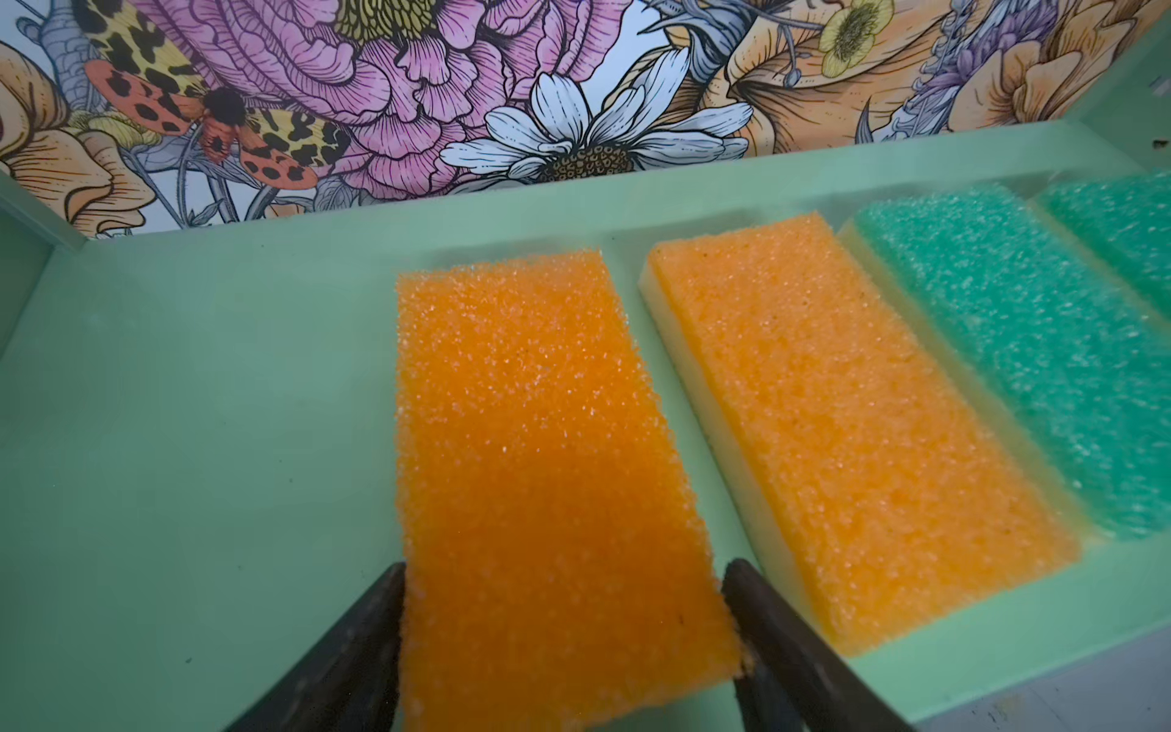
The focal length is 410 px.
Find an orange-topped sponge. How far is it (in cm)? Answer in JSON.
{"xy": [896, 516], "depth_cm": 10.3}
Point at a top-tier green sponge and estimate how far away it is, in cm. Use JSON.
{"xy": [998, 316], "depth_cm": 13.5}
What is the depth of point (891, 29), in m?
0.350
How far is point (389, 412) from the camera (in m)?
0.132
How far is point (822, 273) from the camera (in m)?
0.140
